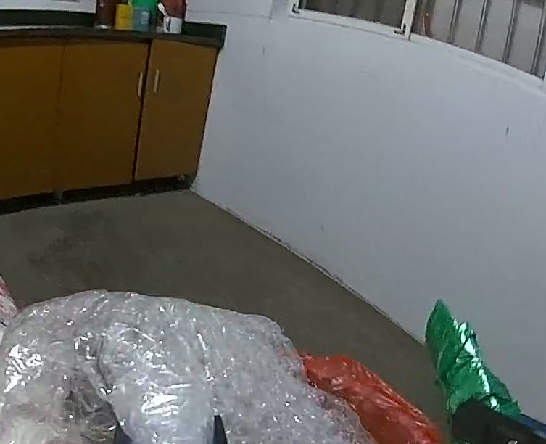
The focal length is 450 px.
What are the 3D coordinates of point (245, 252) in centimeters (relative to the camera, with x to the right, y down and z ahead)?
(-10.9, 12.2, 176.5)

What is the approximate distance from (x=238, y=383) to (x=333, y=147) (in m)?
1.615

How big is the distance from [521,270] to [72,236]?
1.554 meters

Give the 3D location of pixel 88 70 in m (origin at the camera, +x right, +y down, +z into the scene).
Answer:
(-0.687, -0.634, 1.603)

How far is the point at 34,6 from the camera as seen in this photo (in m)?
1.774

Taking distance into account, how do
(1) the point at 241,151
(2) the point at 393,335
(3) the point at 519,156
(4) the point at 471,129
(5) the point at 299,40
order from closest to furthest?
(3) the point at 519,156 < (4) the point at 471,129 < (2) the point at 393,335 < (5) the point at 299,40 < (1) the point at 241,151

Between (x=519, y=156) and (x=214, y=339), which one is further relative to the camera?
(x=519, y=156)

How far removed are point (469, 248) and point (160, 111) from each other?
138.4 cm

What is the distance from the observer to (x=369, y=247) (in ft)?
5.374

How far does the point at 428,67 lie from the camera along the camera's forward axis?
140.2 centimetres

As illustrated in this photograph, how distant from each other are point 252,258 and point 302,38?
0.927 m

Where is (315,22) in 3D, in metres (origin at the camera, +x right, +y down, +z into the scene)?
(0.207, -0.809, 1.674)

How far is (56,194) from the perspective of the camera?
1743mm

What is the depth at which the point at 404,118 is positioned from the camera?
1.486 m

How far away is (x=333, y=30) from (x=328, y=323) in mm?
1097

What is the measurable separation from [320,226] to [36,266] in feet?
3.509

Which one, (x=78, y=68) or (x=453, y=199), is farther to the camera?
(x=78, y=68)

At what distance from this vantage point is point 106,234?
1.616 meters

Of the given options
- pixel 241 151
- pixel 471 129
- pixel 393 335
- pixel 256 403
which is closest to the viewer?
pixel 256 403

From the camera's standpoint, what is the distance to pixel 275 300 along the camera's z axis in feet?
4.916

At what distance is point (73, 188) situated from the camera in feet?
5.795

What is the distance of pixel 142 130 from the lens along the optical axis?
1907 millimetres
